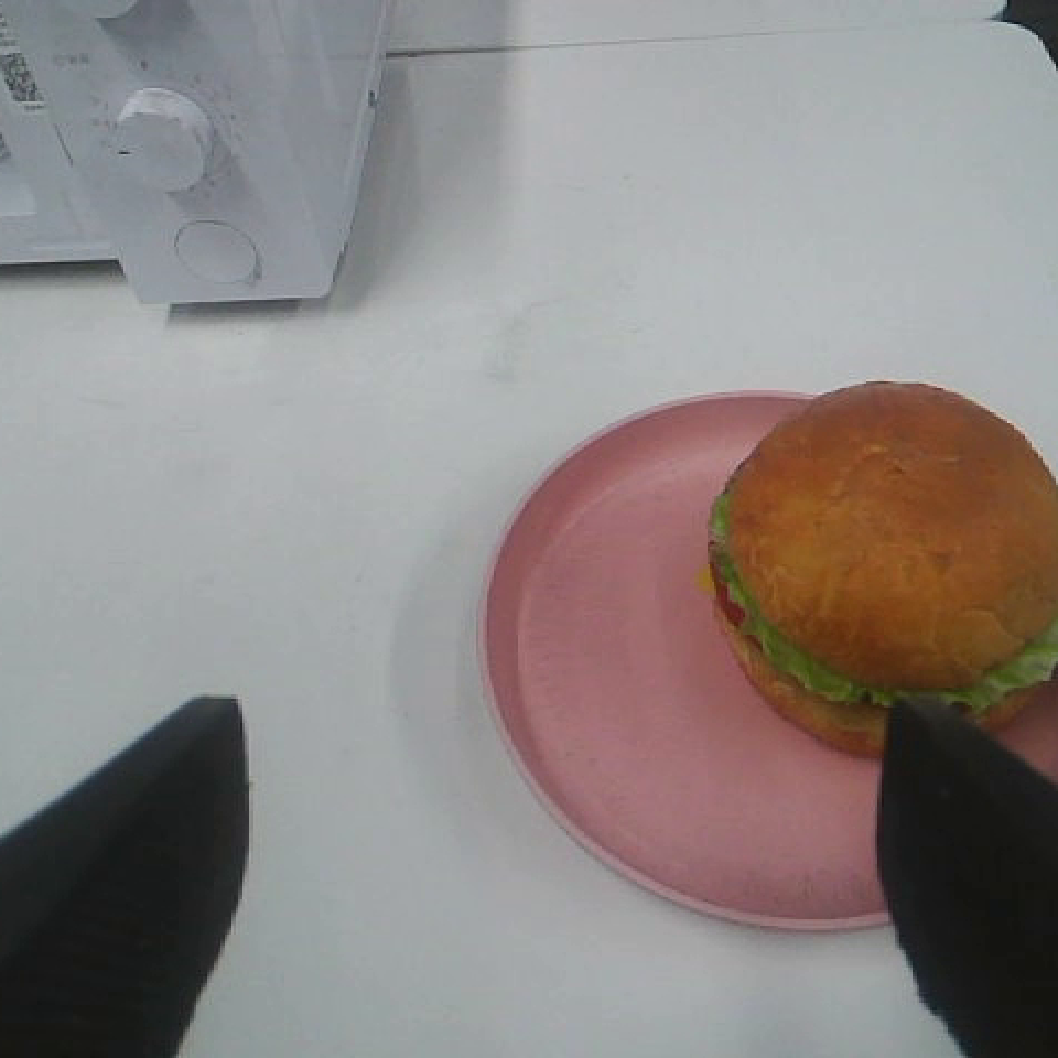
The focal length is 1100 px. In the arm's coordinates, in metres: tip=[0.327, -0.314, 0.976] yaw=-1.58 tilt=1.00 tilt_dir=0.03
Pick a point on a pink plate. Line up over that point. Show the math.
Pink plate: at (611, 664)
Going straight down, the gripper lands: below the picture
Gap right in the picture ≈ 0.009 m
Gap up in the picture ≈ 0.140 m
Picture right, in the arm's axes = (cos(yaw), sin(yaw)) = (cos(-1.58), sin(-1.58)) = (-0.009, -1.000)
Picture up, in the arm's axes = (-sin(yaw), cos(yaw)) = (1.000, -0.009)
Move = gap right × picture right + gap up × picture up = 0.009 × (-0.009, -1.000) + 0.140 × (1.000, -0.009) = (0.140, -0.010) m
New position = tip + move = (0.327, -0.314) + (0.140, -0.010) = (0.467, -0.324) m
Length of the move = √(0.140² + (-0.010)²) = 0.140 m
Lined up before moving (within 0.02 m)? 0.140 ≥ 0.02, so no
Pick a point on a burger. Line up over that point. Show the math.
Burger: at (898, 563)
Going straight down, the gripper lands: below the picture
Gap right in the picture ≈ 0.090 m
Gap up in the picture ≈ 0.123 m
Picture right, in the arm's axes = (cos(yaw), sin(yaw)) = (cos(-1.58), sin(-1.58)) = (-0.009, -1.000)
Picture up, in the arm's axes = (-sin(yaw), cos(yaw)) = (1.000, -0.009)
Move = gap right × picture right + gap up × picture up = 0.090 × (-0.009, -1.000) + 0.123 × (1.000, -0.009) = (0.122, -0.091) m
New position = tip + move = (0.327, -0.314) + (0.122, -0.091) = (0.449, -0.405) m
Length of the move = √(0.122² + (-0.091)²) = 0.152 m
Lined up before moving (within 0.02 m)? 0.152 ≥ 0.02, so no
